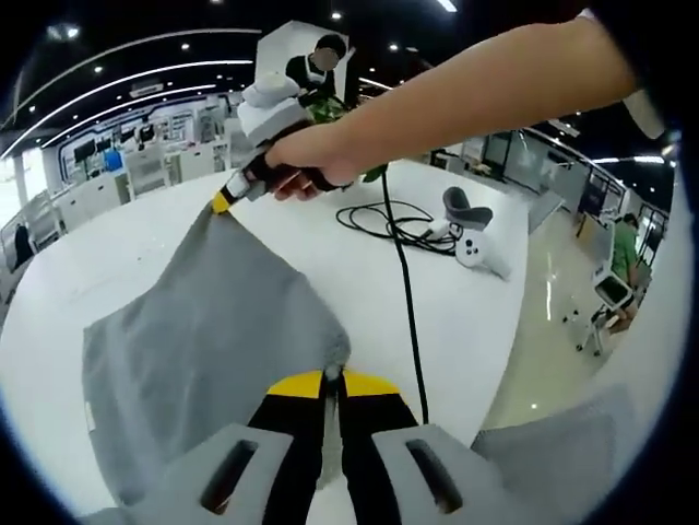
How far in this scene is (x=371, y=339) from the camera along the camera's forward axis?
0.907ft

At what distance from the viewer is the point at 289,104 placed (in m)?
0.198

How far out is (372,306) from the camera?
324 mm

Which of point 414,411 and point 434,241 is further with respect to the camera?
point 434,241

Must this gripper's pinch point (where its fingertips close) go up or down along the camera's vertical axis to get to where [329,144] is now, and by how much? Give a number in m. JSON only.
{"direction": "up", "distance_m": 0.161}

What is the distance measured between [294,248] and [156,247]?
326mm

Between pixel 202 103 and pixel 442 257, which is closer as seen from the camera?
pixel 442 257

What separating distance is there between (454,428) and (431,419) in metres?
0.030

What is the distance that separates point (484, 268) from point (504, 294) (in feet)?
0.276

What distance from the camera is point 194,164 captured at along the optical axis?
2027mm

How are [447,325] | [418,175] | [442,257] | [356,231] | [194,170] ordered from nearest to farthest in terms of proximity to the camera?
[447,325] → [442,257] → [356,231] → [418,175] → [194,170]

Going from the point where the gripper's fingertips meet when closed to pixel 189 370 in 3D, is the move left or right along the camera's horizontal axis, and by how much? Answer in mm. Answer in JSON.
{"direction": "left", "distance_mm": 156}

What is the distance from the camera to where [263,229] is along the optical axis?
487 mm

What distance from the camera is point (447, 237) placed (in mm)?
502

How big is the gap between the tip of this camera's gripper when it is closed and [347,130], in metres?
0.176

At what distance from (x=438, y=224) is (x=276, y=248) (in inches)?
13.99

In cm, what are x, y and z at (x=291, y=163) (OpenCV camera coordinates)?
(-5.3, -10.7, 22.3)

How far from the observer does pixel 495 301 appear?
0.349 metres

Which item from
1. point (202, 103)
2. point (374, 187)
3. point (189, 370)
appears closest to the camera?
point (189, 370)

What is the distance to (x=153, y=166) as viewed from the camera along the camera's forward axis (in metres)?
1.687

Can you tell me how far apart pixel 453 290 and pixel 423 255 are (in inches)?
4.28

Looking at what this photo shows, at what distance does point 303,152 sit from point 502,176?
6.932 metres

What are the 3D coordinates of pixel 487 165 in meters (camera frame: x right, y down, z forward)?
(4.128, -2.821, 5.126)

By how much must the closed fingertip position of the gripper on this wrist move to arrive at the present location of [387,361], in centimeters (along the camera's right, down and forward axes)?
(5.6, 6.1, 12.7)

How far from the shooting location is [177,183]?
6.588 ft

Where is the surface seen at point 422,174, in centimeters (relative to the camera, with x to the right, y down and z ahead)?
(44.3, -50.0, 114.6)

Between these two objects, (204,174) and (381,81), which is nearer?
(204,174)
